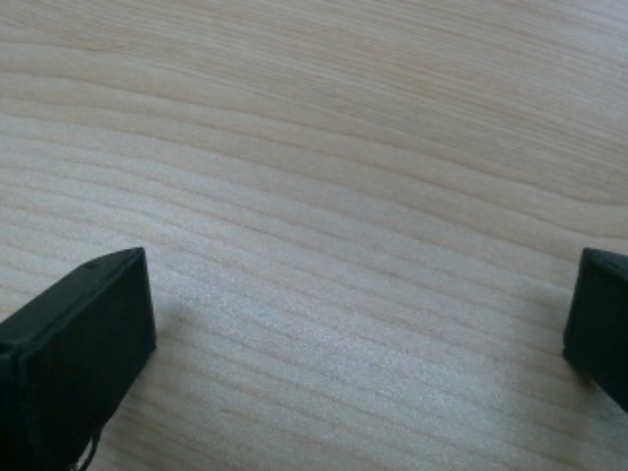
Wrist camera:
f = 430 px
Q: What is the distance between the camera and point <134, 440>?
A: 90 millimetres
Q: Find the distance between point <283, 165> and the camera.
A: 118 millimetres
Q: i need the depth for point <316, 277>
A: 104 millimetres
Q: Checking: how far is point <305, 324> from my camera right now?
A: 99 millimetres
Q: What's the camera depth reading for point <59, 146>?
A: 122 millimetres
